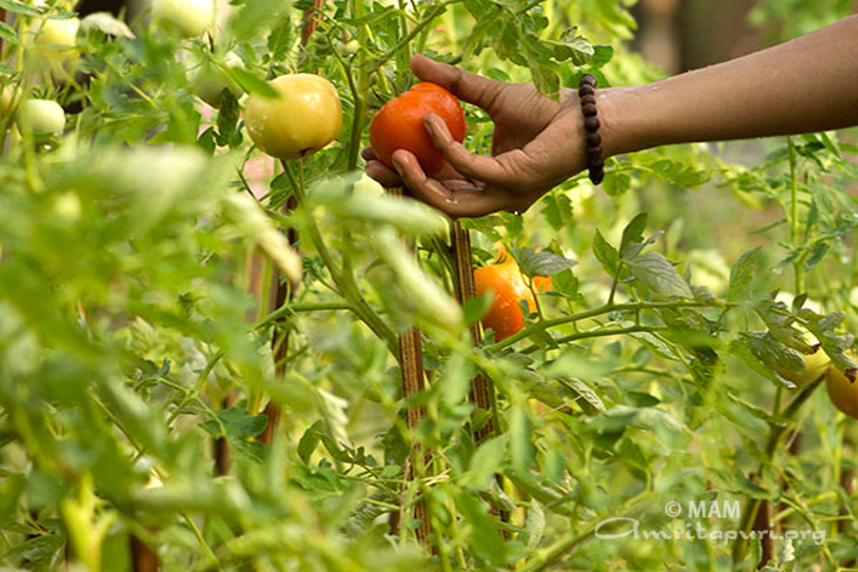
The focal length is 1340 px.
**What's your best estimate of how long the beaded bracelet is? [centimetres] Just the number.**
8.4

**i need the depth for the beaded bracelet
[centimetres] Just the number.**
101.7

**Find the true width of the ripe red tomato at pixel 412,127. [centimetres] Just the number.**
6.9

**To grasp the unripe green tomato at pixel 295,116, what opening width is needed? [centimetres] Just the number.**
6.3

